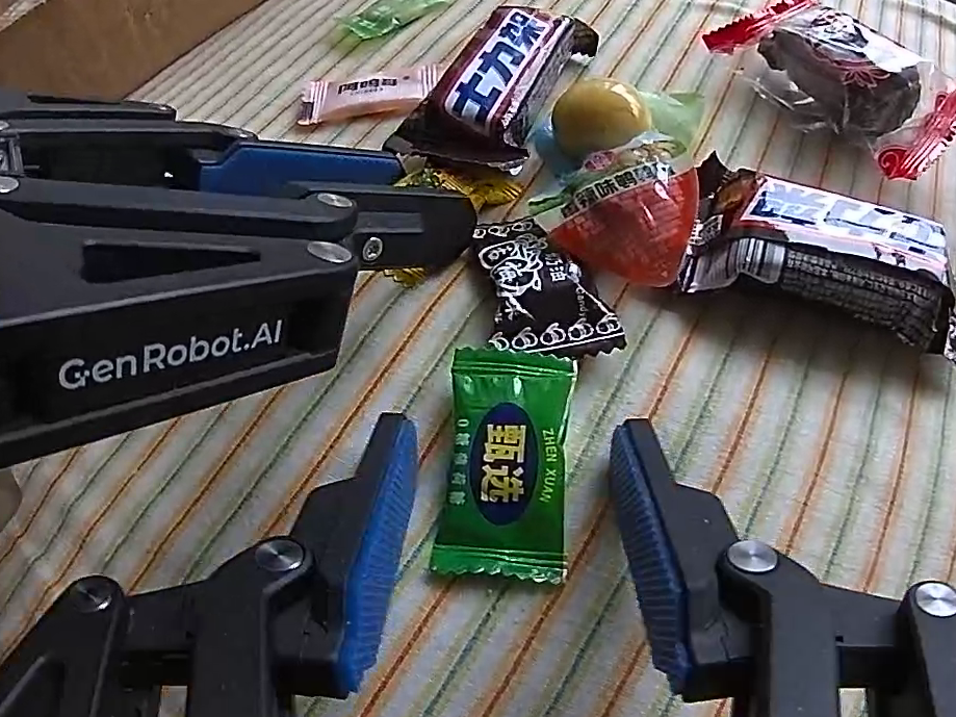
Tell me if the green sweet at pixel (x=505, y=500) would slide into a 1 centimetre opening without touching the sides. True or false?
False
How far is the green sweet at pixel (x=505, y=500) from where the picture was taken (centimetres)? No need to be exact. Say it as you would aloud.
Twelve centimetres
